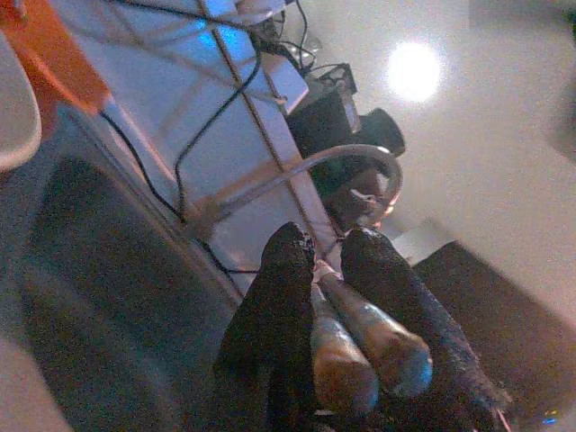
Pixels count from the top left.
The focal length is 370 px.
point <313, 389> vs point <366, 224> nearer: point <313, 389>
point-to-point distance point <299, 154>–point <313, 389>: 20.9 in
point <292, 277> distance from viewpoint: 2.9 in
camera-to-point <128, 345> distance: 21.2 in
point <299, 154> z-depth: 22.6 in
further back: point <300, 184> or point <265, 262>: point <300, 184>
